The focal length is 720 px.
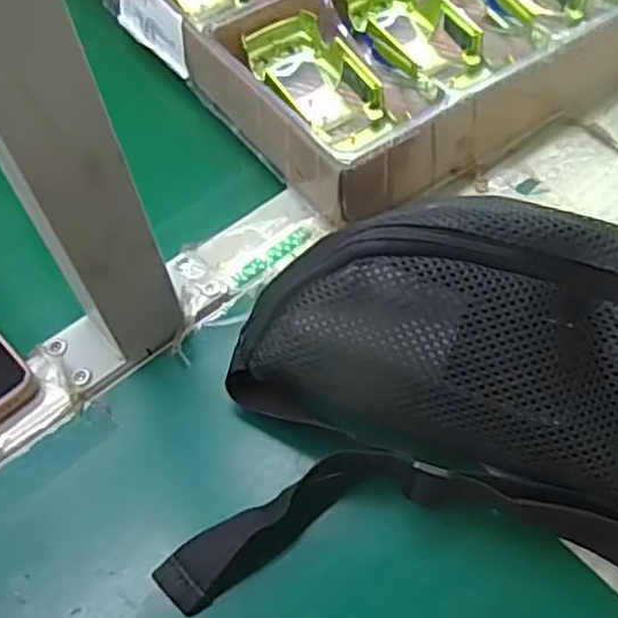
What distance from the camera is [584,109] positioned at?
1.527 ft

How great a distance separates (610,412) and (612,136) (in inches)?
8.76

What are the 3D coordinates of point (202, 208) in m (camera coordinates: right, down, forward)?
(-0.069, -0.063, 0.469)

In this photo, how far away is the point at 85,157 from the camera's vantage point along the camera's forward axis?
0.909 feet

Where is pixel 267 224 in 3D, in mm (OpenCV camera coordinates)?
(-24, -48, 423)

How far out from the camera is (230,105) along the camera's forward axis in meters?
0.454

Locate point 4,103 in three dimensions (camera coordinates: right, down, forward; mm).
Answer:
(-100, -66, 241)

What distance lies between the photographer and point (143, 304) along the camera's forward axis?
35.2 centimetres

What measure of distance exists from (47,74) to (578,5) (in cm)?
38.4

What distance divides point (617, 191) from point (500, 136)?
0.076 meters

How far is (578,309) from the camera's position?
303 mm

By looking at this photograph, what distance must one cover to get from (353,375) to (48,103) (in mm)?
163

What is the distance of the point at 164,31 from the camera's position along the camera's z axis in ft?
1.600

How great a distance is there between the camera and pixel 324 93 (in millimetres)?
464

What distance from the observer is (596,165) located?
0.439m

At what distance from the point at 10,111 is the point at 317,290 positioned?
0.457 ft

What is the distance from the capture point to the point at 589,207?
1.382 feet
